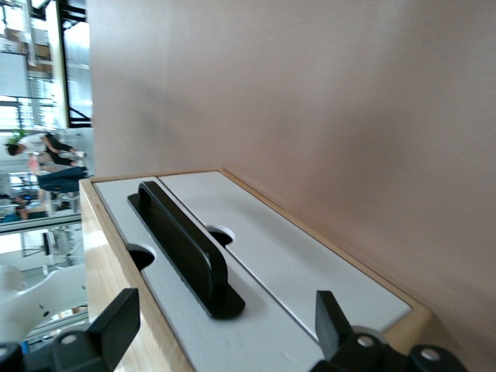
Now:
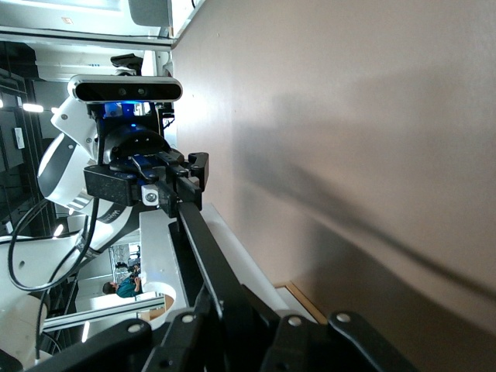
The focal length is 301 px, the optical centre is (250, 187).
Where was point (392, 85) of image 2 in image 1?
out of view
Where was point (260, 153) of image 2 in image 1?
[202, 43]
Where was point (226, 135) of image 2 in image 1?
[161, 27]
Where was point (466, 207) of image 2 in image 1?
[385, 63]
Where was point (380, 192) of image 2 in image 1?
[320, 63]
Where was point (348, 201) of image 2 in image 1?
[290, 76]
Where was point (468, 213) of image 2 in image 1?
[386, 68]
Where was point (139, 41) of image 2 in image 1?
out of view
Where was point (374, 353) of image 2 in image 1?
on the gripper
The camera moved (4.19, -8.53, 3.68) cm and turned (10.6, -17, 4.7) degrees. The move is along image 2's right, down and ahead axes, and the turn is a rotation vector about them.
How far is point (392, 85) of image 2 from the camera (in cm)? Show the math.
Same point in image 1: out of view, so can't triangulate
Estimated depth ≈ 23.4 cm
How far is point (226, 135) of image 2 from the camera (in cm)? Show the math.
Same point in image 1: (161, 27)
Lens distortion: small
With the camera's turn undone = (161, 27) rotated by (-10.6, 17, -4.7) degrees = (247, 101)
Shift in y = 101 − 135 = -34 px
Pixels from centre = 101 − 187 = -86 px
Depth = (focal length × move down − pixels from centre × move ahead) / shift = (301 × (-8.53) − (-86) × 3.68) / (-34) = (-2567.53 − (-316.48)) / (-34) = -2251.05 / (-34) = 66.2 cm
